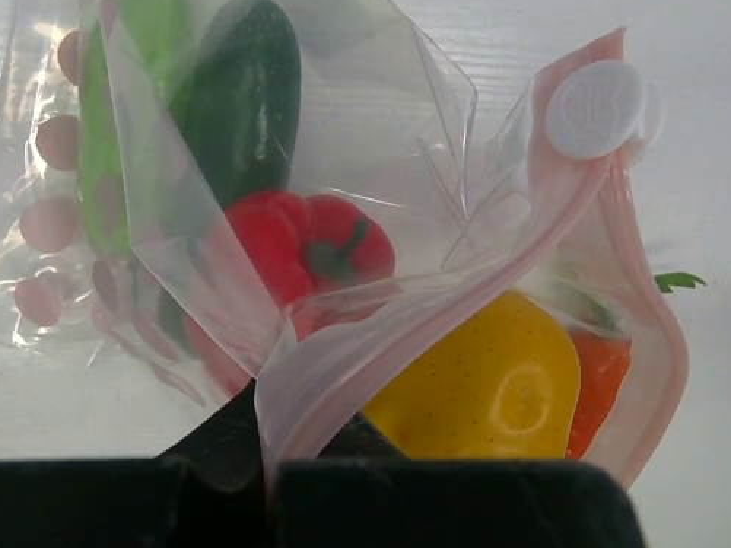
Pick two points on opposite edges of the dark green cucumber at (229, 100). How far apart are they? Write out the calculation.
Actual size: about 5.5 cm
Endpoints: (186, 97), (298, 105)
Size in the image = sqrt((298 - 186)^2 + (105 - 97)^2) = 112 px
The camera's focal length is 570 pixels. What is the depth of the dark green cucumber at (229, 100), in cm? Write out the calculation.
Distance = focal length * actual size / size in the image = 570 * 5.5 / 112 = 28.0 cm
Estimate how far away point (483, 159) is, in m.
0.312
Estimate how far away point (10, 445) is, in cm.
31.7
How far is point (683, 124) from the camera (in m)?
0.334
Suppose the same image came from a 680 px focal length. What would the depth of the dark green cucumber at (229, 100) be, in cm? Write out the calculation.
Distance = focal length * actual size / size in the image = 680 * 5.5 / 112 = 33.4 cm
